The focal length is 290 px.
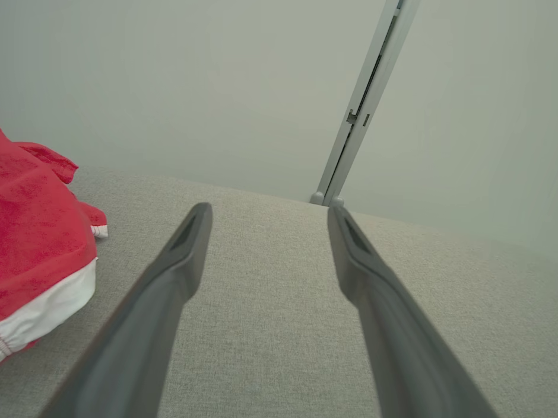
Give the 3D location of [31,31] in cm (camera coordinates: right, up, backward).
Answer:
(-56.8, 41.0, -58.8)

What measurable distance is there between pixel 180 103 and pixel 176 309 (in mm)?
740

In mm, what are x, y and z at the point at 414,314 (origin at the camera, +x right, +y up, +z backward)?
(31, -24, -68)

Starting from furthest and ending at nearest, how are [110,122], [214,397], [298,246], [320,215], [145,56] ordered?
[110,122], [145,56], [320,215], [298,246], [214,397]

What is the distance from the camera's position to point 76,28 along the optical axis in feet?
1.965

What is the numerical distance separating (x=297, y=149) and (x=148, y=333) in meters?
0.782

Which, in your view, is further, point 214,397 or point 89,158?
point 89,158

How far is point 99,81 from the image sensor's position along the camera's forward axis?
662mm

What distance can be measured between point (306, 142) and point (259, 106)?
16.3 centimetres

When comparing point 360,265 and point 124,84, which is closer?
point 360,265

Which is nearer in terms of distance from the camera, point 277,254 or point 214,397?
point 214,397

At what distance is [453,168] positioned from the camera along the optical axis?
885 millimetres

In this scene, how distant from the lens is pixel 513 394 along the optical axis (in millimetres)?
286

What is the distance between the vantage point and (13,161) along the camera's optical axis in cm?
20.5

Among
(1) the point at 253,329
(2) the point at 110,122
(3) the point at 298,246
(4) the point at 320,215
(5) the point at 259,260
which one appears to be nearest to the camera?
(1) the point at 253,329

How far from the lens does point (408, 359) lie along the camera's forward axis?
0.060 meters

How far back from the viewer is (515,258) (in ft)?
1.877

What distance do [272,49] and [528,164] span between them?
2.781 ft

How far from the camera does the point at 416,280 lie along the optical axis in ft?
1.294

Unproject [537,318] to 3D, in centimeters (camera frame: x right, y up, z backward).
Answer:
(35.1, -14.9, -40.4)

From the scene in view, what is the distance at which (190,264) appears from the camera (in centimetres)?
8.0

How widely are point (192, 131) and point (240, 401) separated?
676mm
